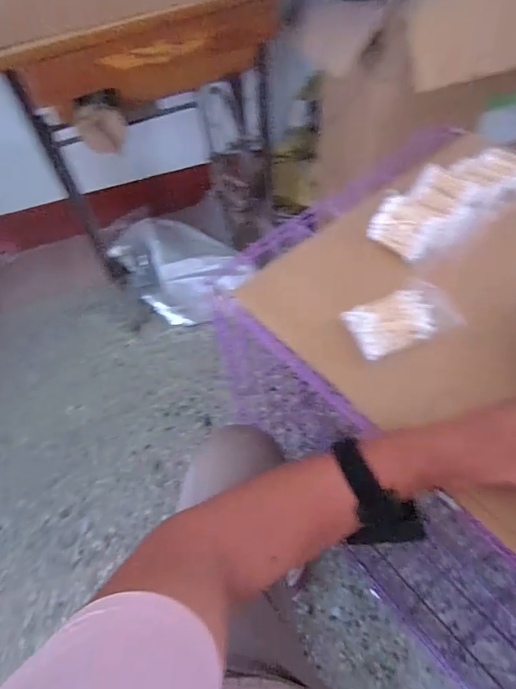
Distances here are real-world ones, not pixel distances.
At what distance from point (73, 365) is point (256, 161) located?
31.01 inches

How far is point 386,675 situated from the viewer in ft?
2.40

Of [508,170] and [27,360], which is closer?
[508,170]

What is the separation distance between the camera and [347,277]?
1.777 feet

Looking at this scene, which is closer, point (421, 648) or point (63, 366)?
point (421, 648)

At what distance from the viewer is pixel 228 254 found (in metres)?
1.32

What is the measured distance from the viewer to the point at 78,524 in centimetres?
90.7

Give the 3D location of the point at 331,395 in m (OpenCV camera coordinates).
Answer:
(0.076, 0.053, 0.417)

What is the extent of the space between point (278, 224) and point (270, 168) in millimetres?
162

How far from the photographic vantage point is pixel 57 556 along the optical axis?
0.87m

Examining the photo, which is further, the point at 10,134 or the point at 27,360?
the point at 10,134

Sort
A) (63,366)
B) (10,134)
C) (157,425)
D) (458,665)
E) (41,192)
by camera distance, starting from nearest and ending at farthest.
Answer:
(458,665), (157,425), (63,366), (10,134), (41,192)

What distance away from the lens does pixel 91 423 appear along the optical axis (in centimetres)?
105.1

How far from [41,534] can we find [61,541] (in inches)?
1.96

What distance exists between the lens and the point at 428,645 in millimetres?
754

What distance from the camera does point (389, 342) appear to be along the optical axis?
1.391ft

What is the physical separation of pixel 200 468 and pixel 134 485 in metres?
0.16

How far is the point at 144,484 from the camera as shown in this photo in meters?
0.95

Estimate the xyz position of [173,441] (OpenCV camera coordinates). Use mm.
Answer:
(-216, 247, 1014)

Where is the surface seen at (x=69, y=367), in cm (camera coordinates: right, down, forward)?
(-55.6, 6.9, 116.4)

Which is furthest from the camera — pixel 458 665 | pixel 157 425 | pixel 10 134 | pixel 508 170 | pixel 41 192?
pixel 41 192

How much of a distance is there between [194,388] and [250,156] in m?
0.66

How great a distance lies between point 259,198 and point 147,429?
2.429 ft
